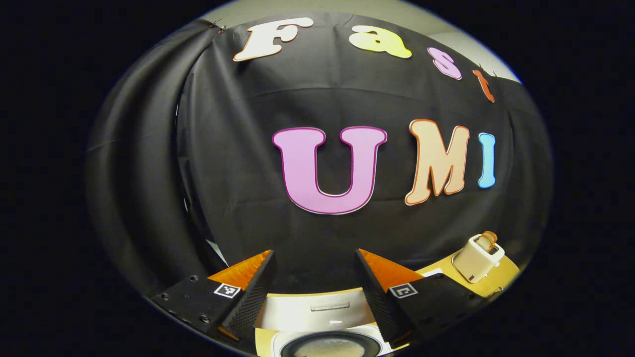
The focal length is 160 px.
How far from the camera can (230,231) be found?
39.1 centimetres

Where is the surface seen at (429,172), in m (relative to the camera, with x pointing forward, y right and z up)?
(0.406, 0.350, 0.035)

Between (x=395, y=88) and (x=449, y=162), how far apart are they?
1.066 ft

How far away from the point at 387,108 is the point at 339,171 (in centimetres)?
24.2

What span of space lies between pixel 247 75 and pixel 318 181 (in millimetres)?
440

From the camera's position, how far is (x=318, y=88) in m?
0.35

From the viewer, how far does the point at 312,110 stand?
1.239 ft

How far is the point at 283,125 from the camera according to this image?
397 mm

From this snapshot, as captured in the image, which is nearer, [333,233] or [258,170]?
[258,170]

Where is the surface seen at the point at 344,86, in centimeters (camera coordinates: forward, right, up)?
(34.8, 7.1, 29.2)

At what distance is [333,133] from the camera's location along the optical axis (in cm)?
39.6

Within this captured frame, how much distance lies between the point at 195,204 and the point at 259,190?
20.7 cm

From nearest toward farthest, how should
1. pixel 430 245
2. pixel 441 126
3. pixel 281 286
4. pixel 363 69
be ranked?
pixel 363 69 → pixel 441 126 → pixel 281 286 → pixel 430 245

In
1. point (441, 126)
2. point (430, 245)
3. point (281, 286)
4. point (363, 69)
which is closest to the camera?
point (363, 69)

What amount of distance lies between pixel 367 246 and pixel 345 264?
0.390 feet

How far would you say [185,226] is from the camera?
12.16 inches

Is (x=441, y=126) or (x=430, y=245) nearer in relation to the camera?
(x=441, y=126)

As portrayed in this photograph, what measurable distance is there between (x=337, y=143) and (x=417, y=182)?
28.1 cm

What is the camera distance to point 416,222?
1.563 feet

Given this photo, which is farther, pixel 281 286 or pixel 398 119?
pixel 281 286

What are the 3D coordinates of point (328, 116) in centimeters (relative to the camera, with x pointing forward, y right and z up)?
(38.1, 2.9, 19.5)

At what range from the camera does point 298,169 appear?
0.43 m

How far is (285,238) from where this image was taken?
461 millimetres
